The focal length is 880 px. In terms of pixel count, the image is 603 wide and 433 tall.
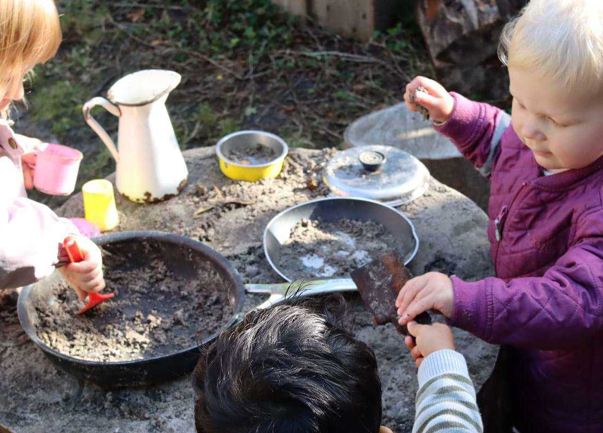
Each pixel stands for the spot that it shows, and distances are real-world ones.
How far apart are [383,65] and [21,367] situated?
3069mm

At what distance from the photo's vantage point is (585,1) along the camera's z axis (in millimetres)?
1928

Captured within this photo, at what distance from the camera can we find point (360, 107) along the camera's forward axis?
4.55 meters

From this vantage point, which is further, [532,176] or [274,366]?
[532,176]

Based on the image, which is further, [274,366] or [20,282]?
[20,282]

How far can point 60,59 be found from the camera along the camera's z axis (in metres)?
5.14

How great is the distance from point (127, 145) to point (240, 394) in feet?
4.81

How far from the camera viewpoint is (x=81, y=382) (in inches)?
81.8

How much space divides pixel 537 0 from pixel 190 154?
1324 mm

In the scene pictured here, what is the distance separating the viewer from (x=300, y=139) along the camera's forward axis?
4339 millimetres

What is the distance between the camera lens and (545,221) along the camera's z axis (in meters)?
2.09

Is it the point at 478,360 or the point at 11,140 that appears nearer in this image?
the point at 478,360

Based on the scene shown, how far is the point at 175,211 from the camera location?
2.64m

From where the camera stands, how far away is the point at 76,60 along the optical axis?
5.08m

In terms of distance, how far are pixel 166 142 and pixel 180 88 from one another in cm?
228

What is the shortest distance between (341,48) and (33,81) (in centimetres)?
173

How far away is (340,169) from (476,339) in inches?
32.6

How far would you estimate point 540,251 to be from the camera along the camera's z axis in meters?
2.10

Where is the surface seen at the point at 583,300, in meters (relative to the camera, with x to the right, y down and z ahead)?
(0.60, 0.18, 1.84)

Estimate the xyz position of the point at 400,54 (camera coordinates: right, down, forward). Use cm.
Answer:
(54, -87, 479)

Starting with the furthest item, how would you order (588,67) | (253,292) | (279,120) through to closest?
(279,120) > (253,292) > (588,67)

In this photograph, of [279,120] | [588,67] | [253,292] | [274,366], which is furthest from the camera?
[279,120]

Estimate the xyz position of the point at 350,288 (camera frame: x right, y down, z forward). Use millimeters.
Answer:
(119, 175, 2139)
